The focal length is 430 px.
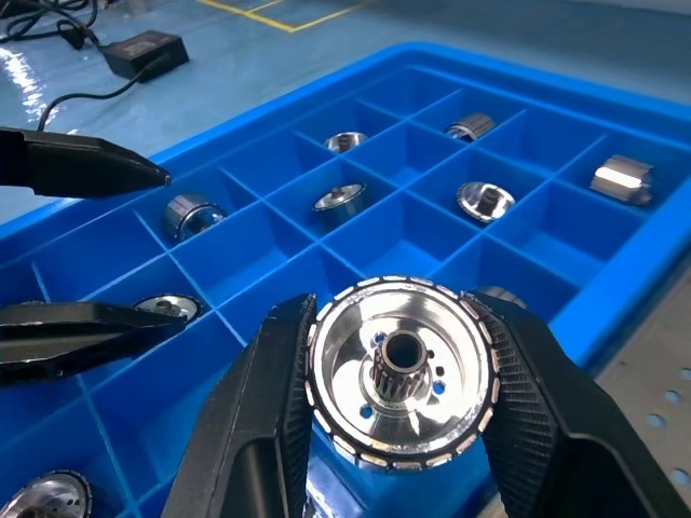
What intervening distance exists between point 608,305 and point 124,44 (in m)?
0.588

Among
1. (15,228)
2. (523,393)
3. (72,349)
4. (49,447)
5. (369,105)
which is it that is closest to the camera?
(523,393)

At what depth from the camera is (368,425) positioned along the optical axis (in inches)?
3.01

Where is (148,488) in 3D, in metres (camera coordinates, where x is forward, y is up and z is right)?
(0.151, -0.082, -0.069)

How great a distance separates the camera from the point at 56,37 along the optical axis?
2.282 ft

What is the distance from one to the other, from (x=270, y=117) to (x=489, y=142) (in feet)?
0.443

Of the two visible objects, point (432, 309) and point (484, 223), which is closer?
point (432, 309)

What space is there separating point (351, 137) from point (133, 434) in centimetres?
21.0

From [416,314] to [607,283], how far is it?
9.9cm

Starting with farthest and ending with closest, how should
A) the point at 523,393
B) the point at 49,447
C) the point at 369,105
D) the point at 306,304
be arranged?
the point at 369,105, the point at 49,447, the point at 306,304, the point at 523,393

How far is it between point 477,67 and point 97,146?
8.96 inches

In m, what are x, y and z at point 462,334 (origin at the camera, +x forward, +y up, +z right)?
(0.080, -0.014, 0.023)

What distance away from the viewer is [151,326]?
0.142 metres

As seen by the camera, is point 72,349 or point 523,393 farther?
point 72,349

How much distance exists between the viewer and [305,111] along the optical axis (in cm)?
28.3

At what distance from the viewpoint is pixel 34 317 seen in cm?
12.2

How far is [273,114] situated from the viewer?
0.270 m

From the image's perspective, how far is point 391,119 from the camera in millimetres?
282

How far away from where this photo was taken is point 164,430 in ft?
0.594

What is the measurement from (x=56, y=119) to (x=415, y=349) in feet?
1.776

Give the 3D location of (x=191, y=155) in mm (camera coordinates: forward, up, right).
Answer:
(247, 60, -86)

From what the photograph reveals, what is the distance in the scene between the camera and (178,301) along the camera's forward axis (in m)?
0.202
